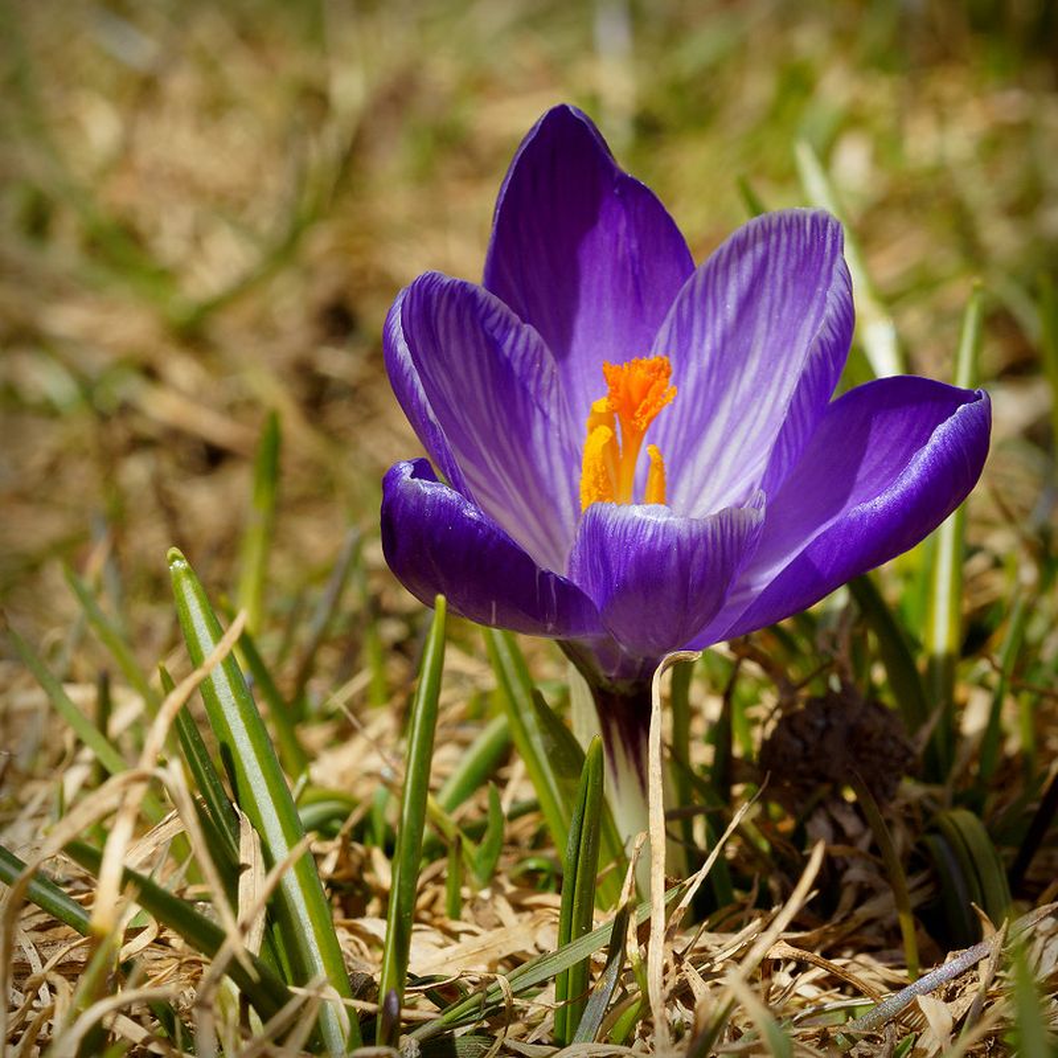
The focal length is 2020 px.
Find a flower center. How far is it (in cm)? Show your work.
Pixel: (634, 422)
Endpoints: (607, 501), (644, 357)
Apparent size = sqrt((644 - 607)**2 + (501 - 357)**2) = 149 px
Actual size ~ 1.5 cm
Depth = focal length * actual size / apparent size = 2020 * 1.5 / 149 = 20.3 cm
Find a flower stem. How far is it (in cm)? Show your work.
Pixel: (626, 759)
Endpoints: (620, 691), (644, 892)
Apparent size = sqrt((644 - 620)**2 + (892 - 691)**2) = 202 px
Actual size ~ 2.1 cm
Depth = focal length * actual size / apparent size = 2020 * 2.1 / 202 = 21.0 cm
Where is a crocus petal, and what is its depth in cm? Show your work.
Pixel: (582, 251)
Endpoints: (550, 111), (582, 426)
Apparent size = sqrt((582 - 550)**2 + (426 - 111)**2) = 317 px
Actual size ~ 3.3 cm
Depth = focal length * actual size / apparent size = 2020 * 3.3 / 317 = 21.0 cm
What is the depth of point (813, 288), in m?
0.205
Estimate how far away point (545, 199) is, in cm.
21.2
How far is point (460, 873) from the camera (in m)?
0.233
